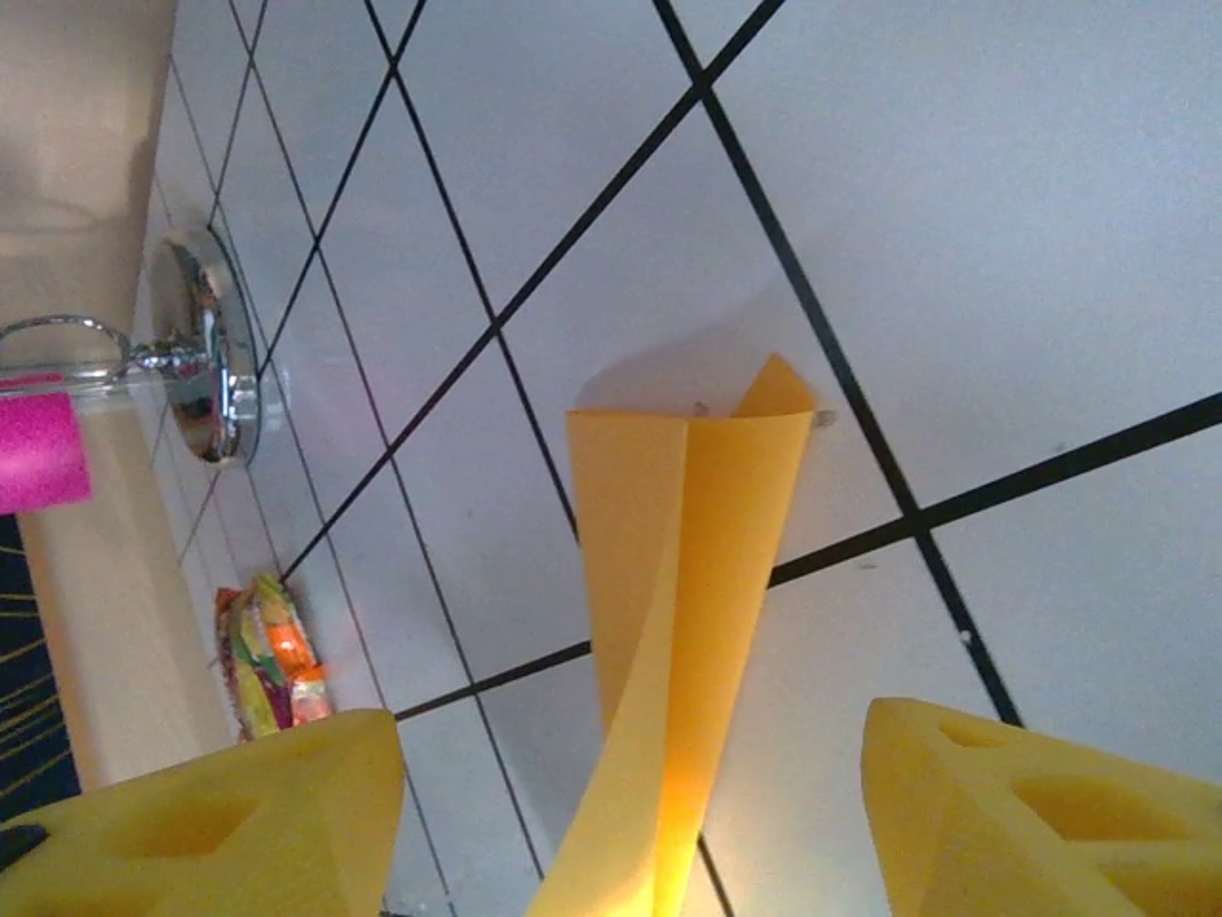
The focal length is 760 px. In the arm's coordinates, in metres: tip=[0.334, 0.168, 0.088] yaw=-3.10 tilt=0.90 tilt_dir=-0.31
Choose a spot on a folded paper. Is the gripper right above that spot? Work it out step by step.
Folded paper: at (688, 575)
Spot straight below the gripper: (932, 595)
Gap right in the picture ~ -0.055 m
Gap up in the picture ~ -0.008 m, ignoring height (the point only appears above the landing spot because of the viewpoint)
Picture right, in the arm's axes = (cos(yaw), sin(yaw)) = (cos(-3.10), sin(-3.10)) = (-0.999, -0.042)
Picture up, in the arm's axes = (-sin(yaw), cos(yaw)) = (0.042, -0.999)
Move = gap right * picture right + gap up * picture up = -0.055 * (-0.999, -0.042) + (-0.008) * (0.042, -0.999) = (0.055, 0.010) m
Goal = tip + move = (0.334, 0.168) + (0.055, 0.010) = (0.389, 0.178) m
Distance to move = sqrt(0.055**2 + 0.010**2) = 0.056 m
Lined up (within 0.02 m)? 0.056 >= 0.02, so no
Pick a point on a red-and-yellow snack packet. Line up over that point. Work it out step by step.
Red-and-yellow snack packet: at (270, 658)
Spot straight below the gripper: (932, 595)
Gap right in the picture ~ -0.355 m
Gap up in the picture ~ -0.125 m
Picture right, in the arm's axes = (cos(yaw), sin(yaw)) = (cos(-3.10), sin(-3.10)) = (-0.999, -0.042)
Picture up, in the arm's axes = (-sin(yaw), cos(yaw)) = (0.042, -0.999)
Move = gap right * picture right + gap up * picture up = -0.355 * (-0.999, -0.042) + (-0.125) * (0.042, -0.999) = (0.349, 0.140) m
Goal = tip + move = (0.334, 0.168) + (0.349, 0.140) = (0.683, 0.308) m
Distance to move = sqrt(0.349**2 + 0.140**2) = 0.376 m
Lined up already (within 0.02 m)? 0.376 >= 0.02, so no
